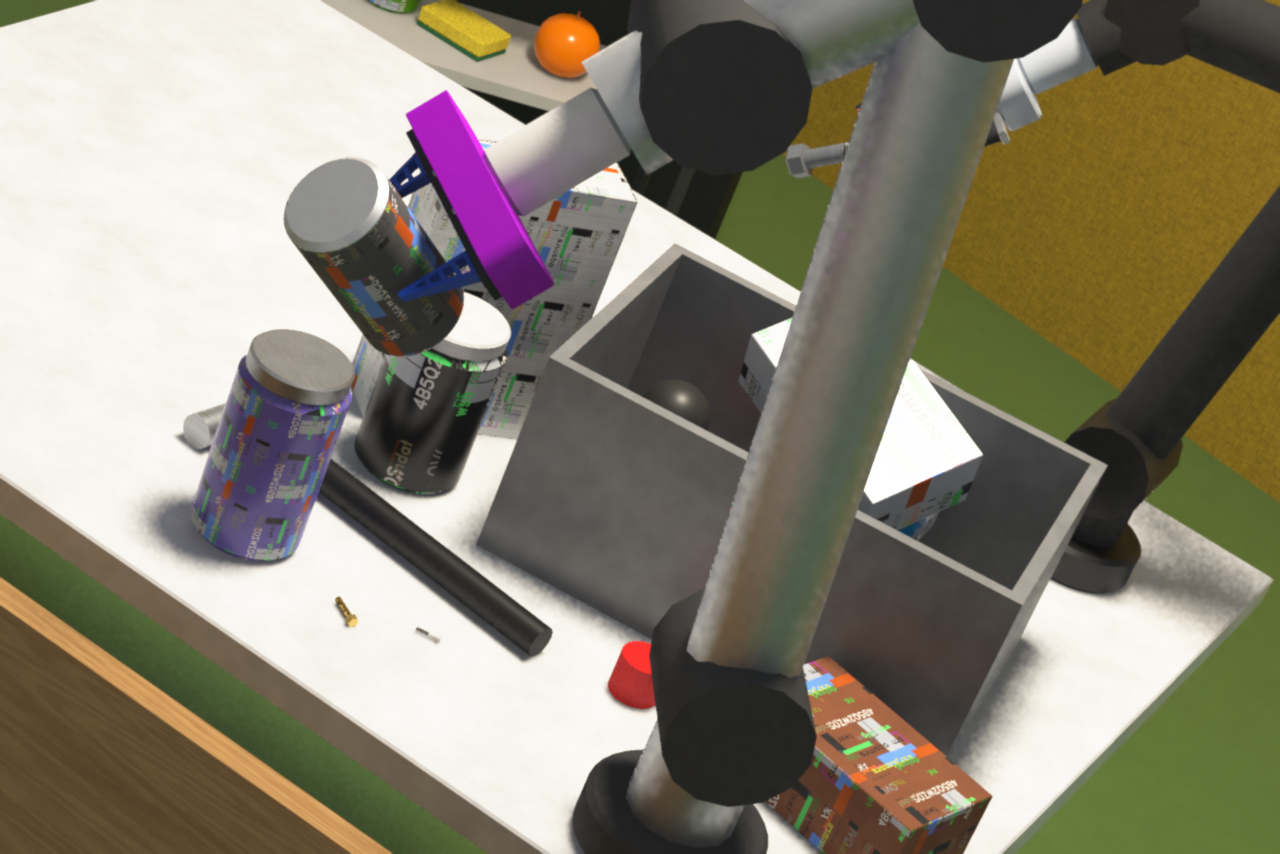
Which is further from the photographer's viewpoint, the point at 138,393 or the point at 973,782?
the point at 138,393

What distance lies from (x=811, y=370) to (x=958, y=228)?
11.148 ft

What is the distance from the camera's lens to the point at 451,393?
2.337 metres

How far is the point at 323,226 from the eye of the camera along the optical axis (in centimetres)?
181.3

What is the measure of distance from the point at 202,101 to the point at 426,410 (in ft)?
1.918

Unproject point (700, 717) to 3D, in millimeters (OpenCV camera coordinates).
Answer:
(38, 183, 2002)

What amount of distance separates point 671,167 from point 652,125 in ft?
9.380

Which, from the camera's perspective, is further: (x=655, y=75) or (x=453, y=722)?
(x=453, y=722)

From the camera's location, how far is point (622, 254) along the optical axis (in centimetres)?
283.9

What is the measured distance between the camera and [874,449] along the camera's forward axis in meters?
1.942

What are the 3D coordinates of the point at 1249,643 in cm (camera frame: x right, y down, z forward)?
(87.9, 31.2, 457.9)

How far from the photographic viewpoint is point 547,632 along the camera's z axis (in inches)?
88.80

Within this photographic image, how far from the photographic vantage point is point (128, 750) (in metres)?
1.804

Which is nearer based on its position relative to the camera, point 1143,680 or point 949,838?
point 949,838

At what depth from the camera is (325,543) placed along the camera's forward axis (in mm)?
2291

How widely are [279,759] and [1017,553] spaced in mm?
1333

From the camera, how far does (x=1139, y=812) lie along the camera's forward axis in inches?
161.56
